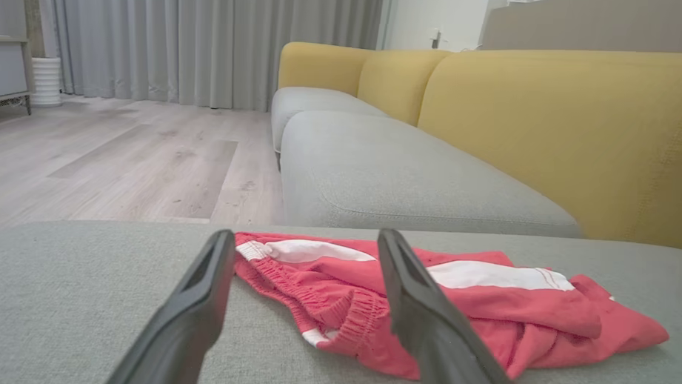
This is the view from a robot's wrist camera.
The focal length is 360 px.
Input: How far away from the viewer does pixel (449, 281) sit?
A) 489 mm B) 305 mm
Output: B
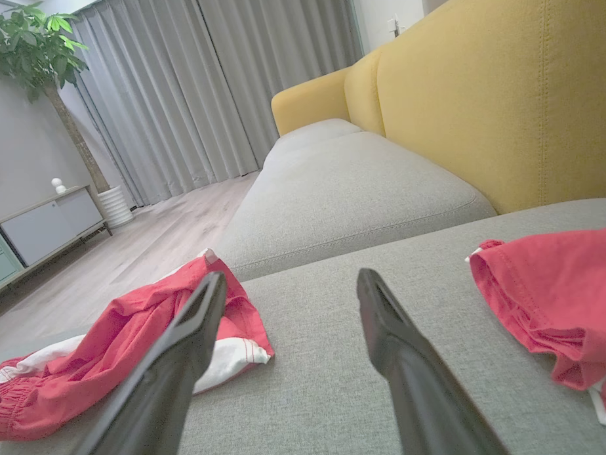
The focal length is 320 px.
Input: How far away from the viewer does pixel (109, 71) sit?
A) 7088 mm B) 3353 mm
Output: B
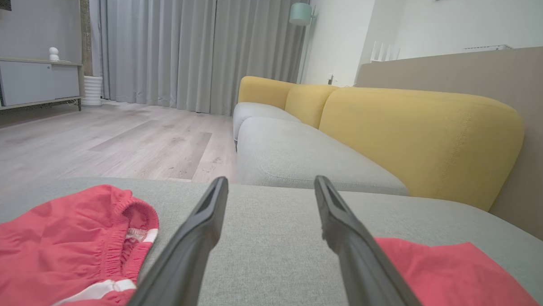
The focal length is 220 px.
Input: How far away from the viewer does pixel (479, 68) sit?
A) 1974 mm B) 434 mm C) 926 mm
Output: C
